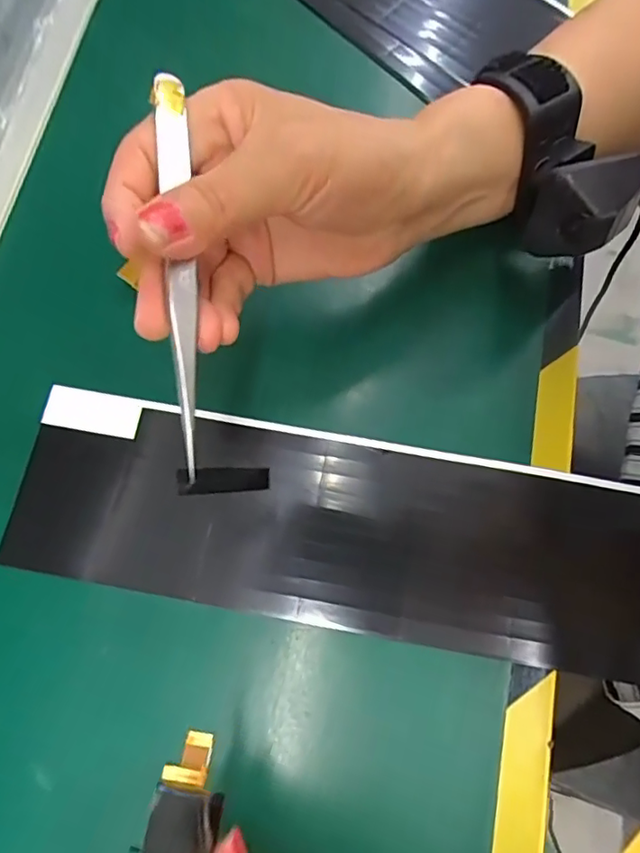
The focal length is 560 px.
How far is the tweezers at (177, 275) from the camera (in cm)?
17.6
